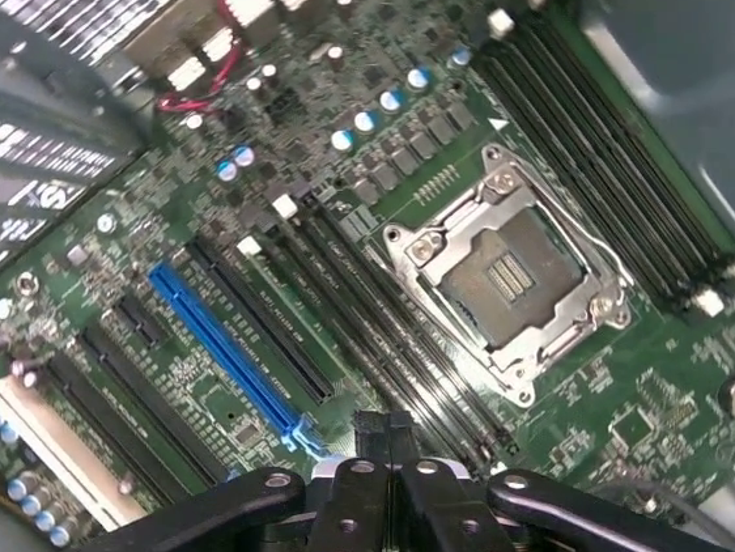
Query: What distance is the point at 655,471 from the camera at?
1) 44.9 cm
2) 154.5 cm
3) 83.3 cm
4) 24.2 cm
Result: 4
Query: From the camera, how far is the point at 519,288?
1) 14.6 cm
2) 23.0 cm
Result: 2
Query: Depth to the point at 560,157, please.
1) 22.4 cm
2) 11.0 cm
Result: 1
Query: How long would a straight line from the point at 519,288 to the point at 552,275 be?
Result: 1.6 cm
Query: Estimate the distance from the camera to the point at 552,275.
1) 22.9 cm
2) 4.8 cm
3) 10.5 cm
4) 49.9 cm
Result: 1
